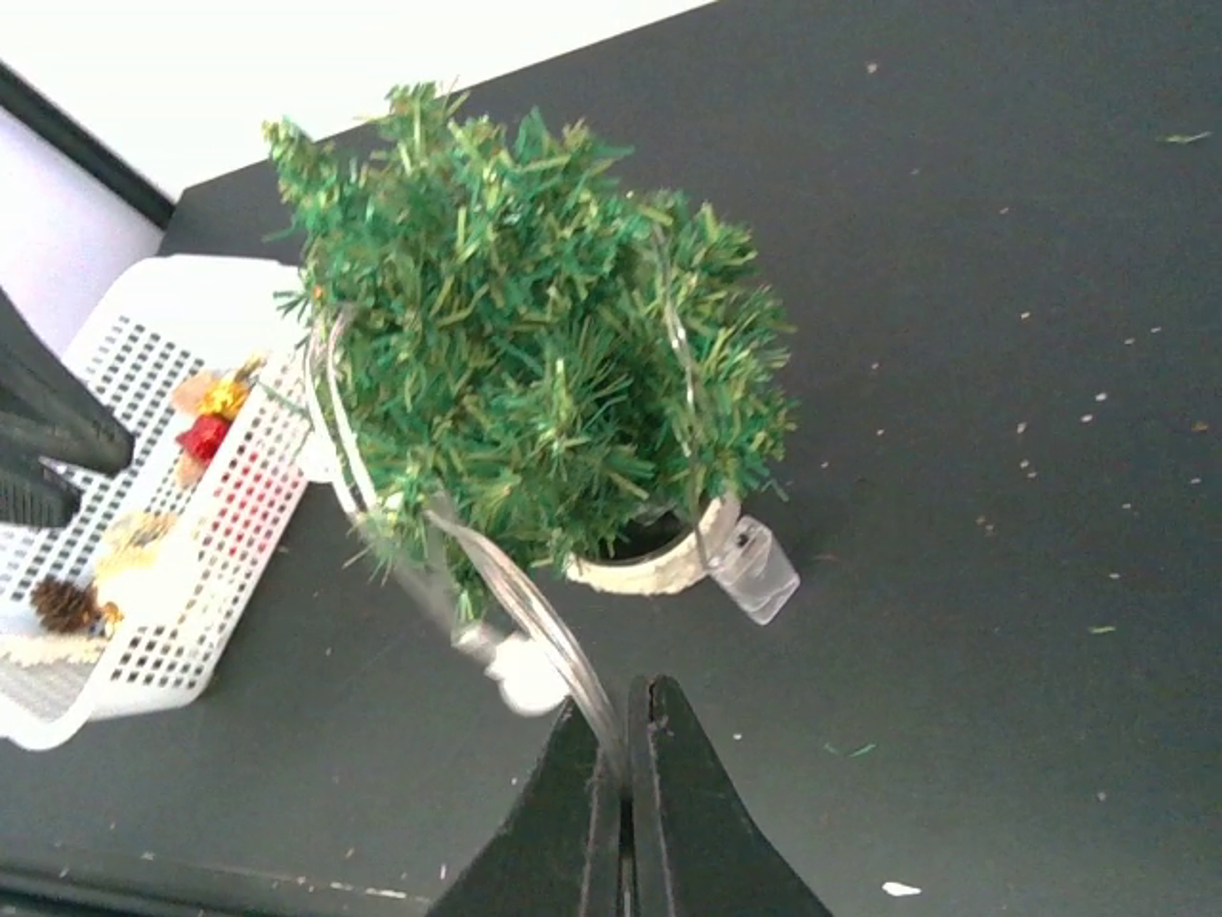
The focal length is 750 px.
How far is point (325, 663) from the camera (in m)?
0.51
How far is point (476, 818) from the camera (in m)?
0.42
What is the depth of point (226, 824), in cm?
48.6
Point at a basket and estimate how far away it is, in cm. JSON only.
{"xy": [180, 316], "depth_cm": 66.3}
